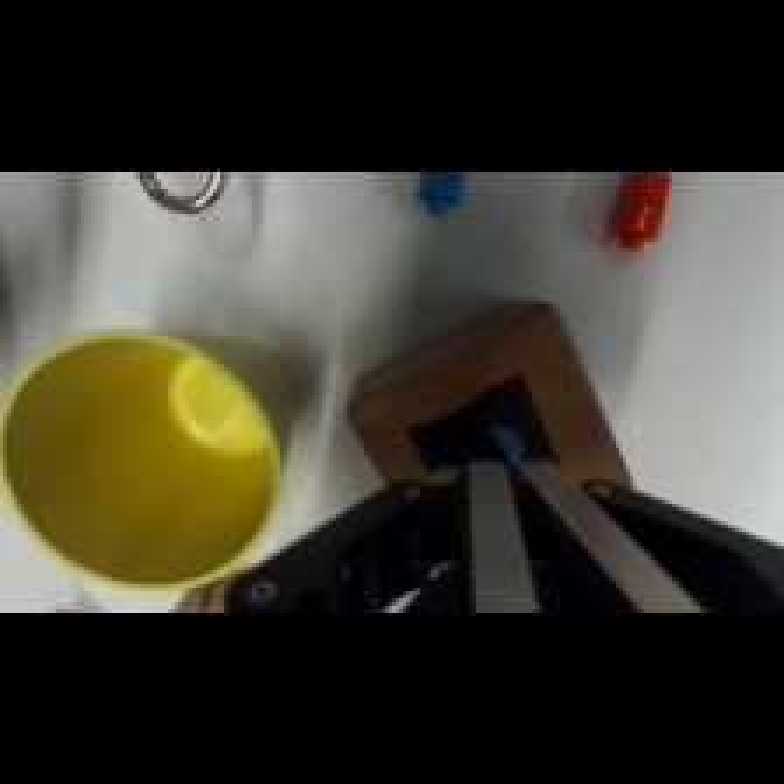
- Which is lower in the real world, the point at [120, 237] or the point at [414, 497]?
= point at [120, 237]
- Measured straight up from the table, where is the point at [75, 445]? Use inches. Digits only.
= 2.2
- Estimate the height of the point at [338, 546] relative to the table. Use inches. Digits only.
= 4.5
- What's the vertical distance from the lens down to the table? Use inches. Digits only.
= 7.7
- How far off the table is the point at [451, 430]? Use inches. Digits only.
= 1.4
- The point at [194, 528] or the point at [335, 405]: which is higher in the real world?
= point at [194, 528]
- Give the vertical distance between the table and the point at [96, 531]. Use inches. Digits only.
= 2.6
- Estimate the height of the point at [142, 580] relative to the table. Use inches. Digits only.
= 3.1
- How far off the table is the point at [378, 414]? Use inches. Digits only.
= 1.4
